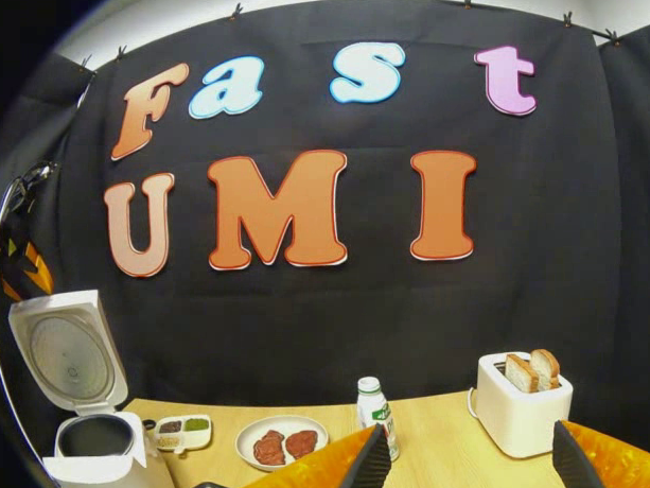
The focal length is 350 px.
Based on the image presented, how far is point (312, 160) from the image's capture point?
0.849 meters

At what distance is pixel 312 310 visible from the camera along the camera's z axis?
858 mm

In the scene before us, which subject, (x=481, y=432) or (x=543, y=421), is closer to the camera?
(x=543, y=421)

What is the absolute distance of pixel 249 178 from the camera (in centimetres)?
87.5

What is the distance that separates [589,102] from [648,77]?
0.244 meters

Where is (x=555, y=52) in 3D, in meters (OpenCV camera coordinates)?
(0.651, -0.772, 0.777)

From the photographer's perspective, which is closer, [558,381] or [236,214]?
[558,381]

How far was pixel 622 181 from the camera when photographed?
2.379 ft

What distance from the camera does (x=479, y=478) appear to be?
39.2 centimetres

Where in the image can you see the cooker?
[102, 468]

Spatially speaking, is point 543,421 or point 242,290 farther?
point 242,290

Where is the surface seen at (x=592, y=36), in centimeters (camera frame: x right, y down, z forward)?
(82.8, -94.5, 74.7)

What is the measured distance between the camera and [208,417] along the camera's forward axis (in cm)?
75.2

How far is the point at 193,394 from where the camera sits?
948mm

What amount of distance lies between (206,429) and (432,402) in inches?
23.00

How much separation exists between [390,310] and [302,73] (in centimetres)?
77.3

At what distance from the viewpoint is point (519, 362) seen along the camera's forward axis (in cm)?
47.0

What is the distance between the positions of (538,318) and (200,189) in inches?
39.98
